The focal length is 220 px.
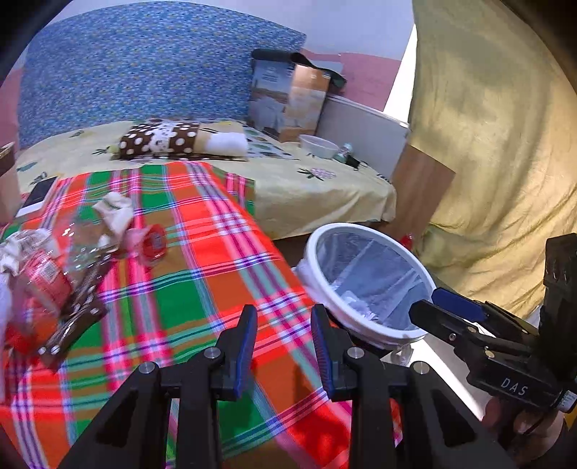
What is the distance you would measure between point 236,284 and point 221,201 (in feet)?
0.519

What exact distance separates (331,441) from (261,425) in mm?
55

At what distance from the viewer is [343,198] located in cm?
81.7

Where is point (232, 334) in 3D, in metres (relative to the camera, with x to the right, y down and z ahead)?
(-0.024, 0.036, 0.092)

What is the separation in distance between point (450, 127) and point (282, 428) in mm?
1229

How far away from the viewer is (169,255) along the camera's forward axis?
0.222 metres

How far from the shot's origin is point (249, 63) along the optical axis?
1035 mm

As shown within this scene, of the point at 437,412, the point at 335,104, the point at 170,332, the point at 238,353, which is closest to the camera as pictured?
the point at 437,412

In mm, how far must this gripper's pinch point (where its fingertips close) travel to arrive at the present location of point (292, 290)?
109

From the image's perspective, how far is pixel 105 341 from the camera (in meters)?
0.131

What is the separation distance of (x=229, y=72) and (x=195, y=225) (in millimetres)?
1355

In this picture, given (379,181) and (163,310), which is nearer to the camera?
(163,310)

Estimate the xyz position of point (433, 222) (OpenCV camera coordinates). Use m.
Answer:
(0.738, -0.158, 0.935)

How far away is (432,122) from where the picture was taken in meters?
0.780

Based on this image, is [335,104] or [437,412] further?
[335,104]

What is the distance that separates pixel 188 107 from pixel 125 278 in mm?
1342

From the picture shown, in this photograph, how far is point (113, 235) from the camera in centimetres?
18.1

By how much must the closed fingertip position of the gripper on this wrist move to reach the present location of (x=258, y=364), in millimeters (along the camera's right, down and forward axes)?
(-22, 54, 33)

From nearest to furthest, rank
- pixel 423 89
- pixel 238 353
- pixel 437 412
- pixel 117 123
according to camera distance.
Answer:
pixel 437 412
pixel 238 353
pixel 423 89
pixel 117 123

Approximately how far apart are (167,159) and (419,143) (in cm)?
112.8

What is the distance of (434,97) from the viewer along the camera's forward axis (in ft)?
2.323

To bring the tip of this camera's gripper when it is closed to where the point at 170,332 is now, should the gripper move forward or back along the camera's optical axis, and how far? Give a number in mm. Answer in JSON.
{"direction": "forward", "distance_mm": 31}

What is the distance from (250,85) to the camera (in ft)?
3.773

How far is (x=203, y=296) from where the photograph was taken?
0.200 metres

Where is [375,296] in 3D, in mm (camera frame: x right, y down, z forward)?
(182, 88, 425)

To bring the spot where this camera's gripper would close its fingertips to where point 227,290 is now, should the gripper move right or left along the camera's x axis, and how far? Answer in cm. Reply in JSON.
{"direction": "left", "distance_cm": 5.8}

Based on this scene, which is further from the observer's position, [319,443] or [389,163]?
[389,163]
